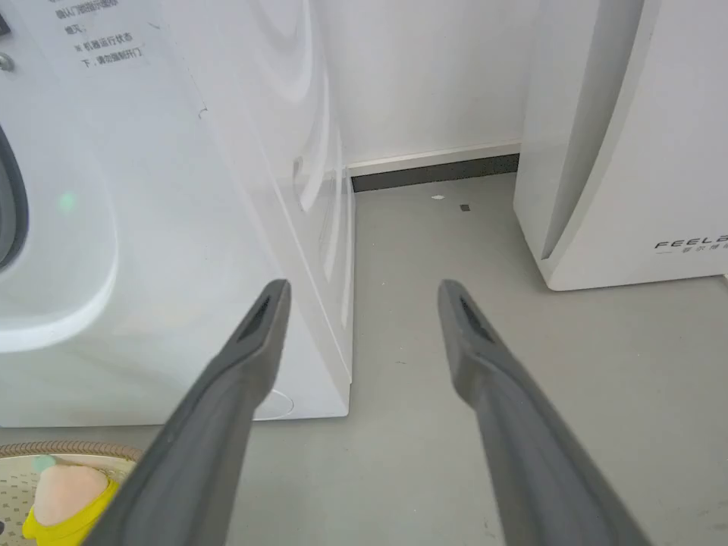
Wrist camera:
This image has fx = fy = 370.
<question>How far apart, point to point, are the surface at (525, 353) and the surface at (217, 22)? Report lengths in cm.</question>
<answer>51</answer>
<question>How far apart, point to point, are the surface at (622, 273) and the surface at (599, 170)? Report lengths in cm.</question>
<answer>20</answer>
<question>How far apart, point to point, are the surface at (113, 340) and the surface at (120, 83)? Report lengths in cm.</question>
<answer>25</answer>
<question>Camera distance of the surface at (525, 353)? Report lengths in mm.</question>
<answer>519</answer>
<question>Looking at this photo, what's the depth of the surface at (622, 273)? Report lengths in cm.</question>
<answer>52</answer>
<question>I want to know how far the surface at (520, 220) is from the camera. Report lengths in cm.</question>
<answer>63</answer>
